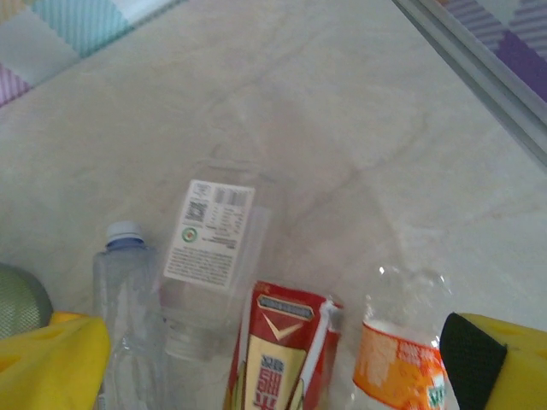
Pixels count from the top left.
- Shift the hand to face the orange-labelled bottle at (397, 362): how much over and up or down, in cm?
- 7.7 centimeters right; 10.5 centimeters down.
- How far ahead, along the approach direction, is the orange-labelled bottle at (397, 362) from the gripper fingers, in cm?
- Approximately 7.4 centimeters.
